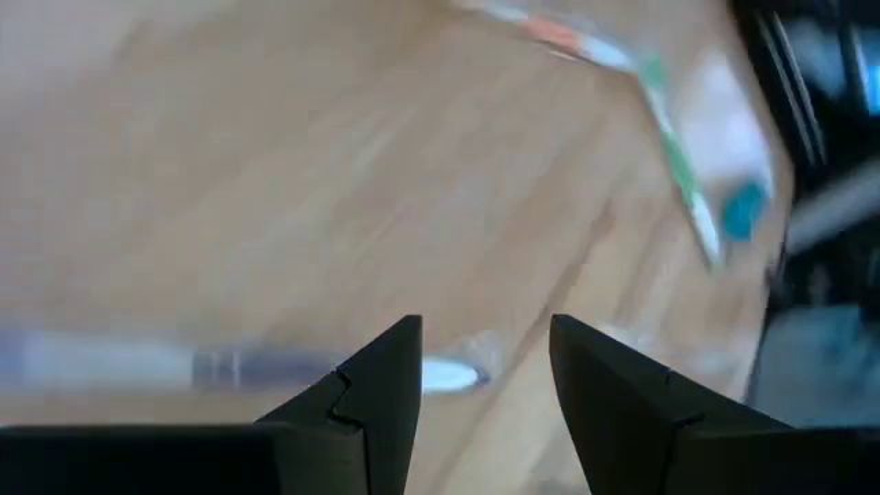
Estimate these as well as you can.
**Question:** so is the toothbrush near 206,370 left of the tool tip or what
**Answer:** Yep

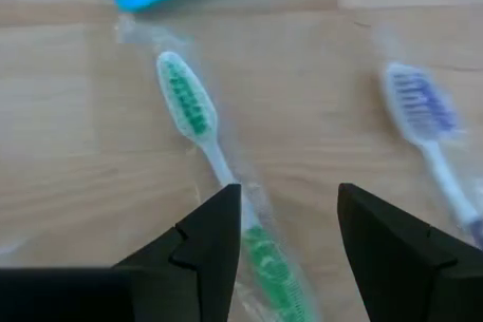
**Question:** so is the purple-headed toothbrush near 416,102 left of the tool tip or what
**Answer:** Nope

